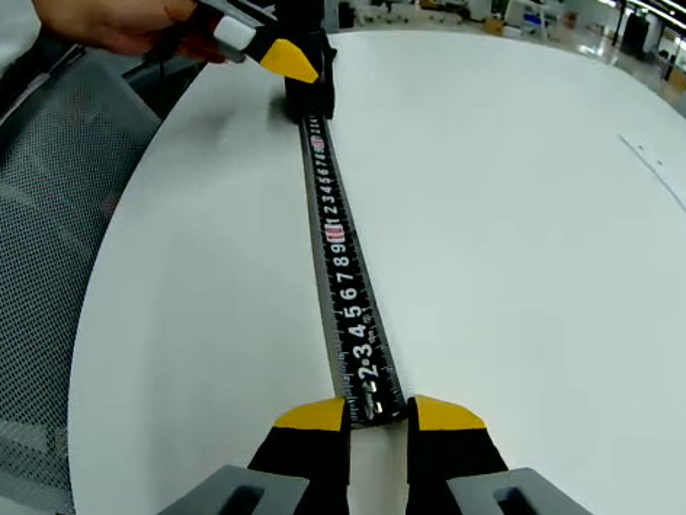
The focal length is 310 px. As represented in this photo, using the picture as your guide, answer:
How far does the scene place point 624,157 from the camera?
0.728 ft

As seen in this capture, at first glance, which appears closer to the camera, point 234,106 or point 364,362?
point 364,362

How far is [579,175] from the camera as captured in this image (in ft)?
0.670

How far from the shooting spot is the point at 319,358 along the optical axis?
0.141 metres

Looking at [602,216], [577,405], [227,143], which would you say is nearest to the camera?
[577,405]

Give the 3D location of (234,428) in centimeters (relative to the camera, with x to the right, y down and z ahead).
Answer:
(-5.3, 8.0, 12.3)

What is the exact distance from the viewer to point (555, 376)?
0.397 ft

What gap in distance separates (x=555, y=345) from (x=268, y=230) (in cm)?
18.0

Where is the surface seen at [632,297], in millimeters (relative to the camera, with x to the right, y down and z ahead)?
(191, 30, 136)

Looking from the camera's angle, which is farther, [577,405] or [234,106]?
[234,106]

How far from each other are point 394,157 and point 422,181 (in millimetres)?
32

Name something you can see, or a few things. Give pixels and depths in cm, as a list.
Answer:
- case [314,90]: 24.2 cm
- blade [343,284]: 15.1 cm

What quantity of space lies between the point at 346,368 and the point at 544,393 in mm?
99

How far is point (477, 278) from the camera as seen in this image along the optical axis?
0.158 meters

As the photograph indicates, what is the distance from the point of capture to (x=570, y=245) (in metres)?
0.165

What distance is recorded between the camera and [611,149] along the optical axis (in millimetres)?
230

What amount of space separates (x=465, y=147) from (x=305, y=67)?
14.4 cm

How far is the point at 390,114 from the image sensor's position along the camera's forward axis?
0.854 ft
